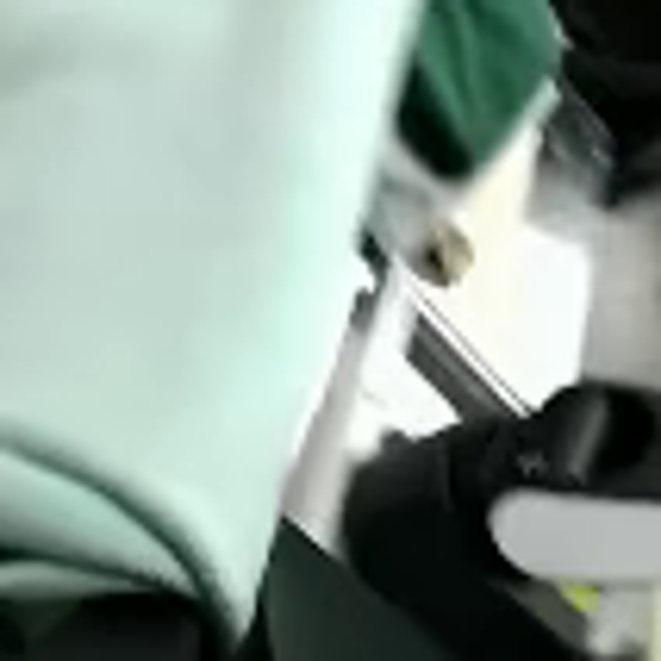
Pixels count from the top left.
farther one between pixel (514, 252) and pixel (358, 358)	pixel (514, 252)
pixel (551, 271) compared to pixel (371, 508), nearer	pixel (371, 508)
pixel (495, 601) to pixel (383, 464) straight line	4 inches
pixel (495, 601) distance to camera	30 inches
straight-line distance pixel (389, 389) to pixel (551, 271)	10 inches
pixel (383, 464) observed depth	31 inches
